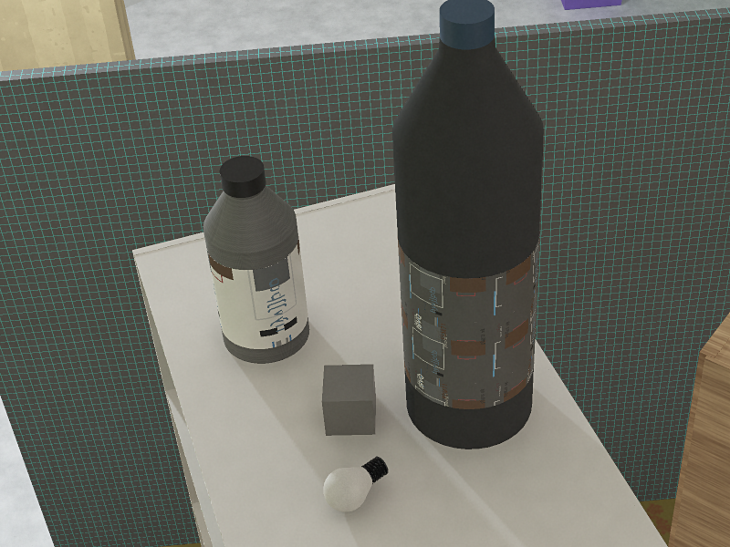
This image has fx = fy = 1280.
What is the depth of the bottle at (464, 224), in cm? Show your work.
True size ≈ 8.5 cm
Edge pixels: (397, 224), (539, 224)
Size in the image = 539 − 397 = 142 px
Distance = focal length × true size / size in the image = 1280 × 8.5 / 142 = 76.6 cm
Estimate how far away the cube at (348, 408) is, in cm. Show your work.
True size ≈ 4.7 cm
Edge pixels: (348, 364), (349, 434)
Size in the image = √((349 − 348)² + (434 − 364)²) = 70 px
Distance = focal length × true size / size in the image = 1280 × 4.7 / 70 = 85.9 cm
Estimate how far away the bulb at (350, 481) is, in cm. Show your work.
True size ≈ 4.0 cm
Edge pixels: (331, 506), (369, 460)
Size in the image = √((369 − 331)² + (506 − 460)²) = 60 px
Distance = focal length × true size / size in the image = 1280 × 4.0 / 60 = 85.3 cm
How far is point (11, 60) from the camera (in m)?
2.716
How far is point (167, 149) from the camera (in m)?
1.479
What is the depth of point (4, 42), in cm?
268.6
